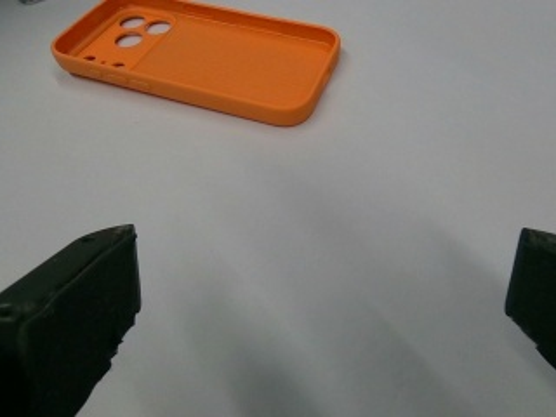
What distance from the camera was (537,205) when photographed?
0.496 ft

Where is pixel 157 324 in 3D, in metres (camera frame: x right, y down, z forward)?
(-0.042, 0.041, 0.133)

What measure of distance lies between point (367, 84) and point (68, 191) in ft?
0.513

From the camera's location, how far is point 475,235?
0.145m

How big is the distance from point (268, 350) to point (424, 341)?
52 mm

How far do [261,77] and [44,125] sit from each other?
116 millimetres

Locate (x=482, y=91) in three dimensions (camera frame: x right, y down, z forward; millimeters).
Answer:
(106, -61, 193)

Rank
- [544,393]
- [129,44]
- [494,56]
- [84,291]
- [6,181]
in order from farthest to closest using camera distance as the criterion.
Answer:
1. [129,44]
2. [494,56]
3. [6,181]
4. [544,393]
5. [84,291]

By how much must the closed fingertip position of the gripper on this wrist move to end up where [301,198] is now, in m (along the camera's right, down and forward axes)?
(-0.001, -0.011, 0.048)

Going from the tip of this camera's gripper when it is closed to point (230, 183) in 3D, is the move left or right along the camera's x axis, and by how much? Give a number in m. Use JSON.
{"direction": "left", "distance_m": 0.032}

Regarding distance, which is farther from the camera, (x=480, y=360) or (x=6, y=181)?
(x=6, y=181)

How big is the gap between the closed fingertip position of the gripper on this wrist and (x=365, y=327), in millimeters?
42

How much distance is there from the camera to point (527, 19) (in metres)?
0.227

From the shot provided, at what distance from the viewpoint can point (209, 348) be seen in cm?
12.7

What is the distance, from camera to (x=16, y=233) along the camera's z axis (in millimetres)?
159

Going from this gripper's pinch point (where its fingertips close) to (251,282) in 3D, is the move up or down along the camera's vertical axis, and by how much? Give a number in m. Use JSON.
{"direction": "down", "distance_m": 0.021}

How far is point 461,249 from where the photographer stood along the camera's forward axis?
14.2 cm

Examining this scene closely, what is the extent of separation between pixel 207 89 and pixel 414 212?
11.4cm

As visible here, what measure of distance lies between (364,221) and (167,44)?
0.536ft

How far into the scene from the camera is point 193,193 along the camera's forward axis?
0.165m

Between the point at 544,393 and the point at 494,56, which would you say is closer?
the point at 544,393

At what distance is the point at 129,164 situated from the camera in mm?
178

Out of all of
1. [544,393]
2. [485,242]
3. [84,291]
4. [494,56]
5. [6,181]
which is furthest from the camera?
[494,56]

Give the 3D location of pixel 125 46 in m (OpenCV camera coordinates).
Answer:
(-0.092, -0.099, 0.230)

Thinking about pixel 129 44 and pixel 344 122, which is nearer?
pixel 344 122

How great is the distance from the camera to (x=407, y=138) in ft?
0.580

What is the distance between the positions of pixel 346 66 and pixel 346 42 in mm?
23
